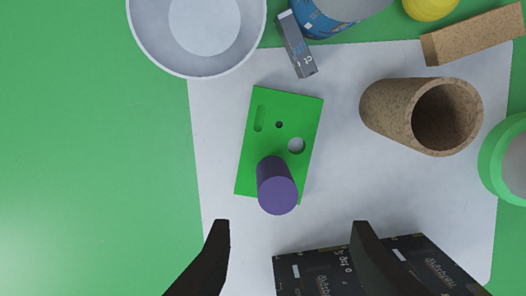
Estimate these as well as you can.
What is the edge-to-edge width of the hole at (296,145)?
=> 1.6 cm.
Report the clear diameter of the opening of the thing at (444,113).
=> 4.4 cm.
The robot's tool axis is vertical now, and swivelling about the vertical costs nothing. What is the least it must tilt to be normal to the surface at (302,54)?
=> 0 degrees.
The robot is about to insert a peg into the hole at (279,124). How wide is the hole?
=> 0.7 cm.
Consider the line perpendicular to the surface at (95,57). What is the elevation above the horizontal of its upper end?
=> 90 degrees.
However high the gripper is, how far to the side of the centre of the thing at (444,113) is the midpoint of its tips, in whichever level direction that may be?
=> 11.7 cm.
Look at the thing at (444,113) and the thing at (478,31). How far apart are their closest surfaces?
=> 2.4 cm.
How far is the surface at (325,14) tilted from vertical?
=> 0 degrees.
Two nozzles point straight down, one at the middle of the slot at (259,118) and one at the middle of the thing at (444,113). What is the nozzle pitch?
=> 11.9 cm.
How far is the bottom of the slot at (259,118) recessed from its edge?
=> 0.4 cm.
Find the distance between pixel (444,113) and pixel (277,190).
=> 14.1 cm.
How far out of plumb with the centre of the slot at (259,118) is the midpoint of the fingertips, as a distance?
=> 2.6 cm.
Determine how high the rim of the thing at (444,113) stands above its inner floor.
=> 9.0 cm.
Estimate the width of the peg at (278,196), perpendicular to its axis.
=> 3.0 cm.
